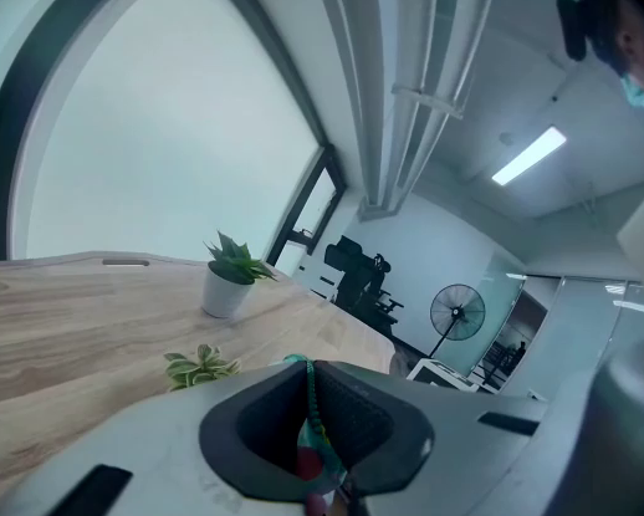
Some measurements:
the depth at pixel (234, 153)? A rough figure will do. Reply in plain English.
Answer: Pixel (234, 153) is at a depth of 34 inches.
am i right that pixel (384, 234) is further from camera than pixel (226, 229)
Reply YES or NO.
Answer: YES.
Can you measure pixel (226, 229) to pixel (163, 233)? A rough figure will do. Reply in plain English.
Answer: The straight-line distance between pixel (226, 229) and pixel (163, 233) is 16 inches.
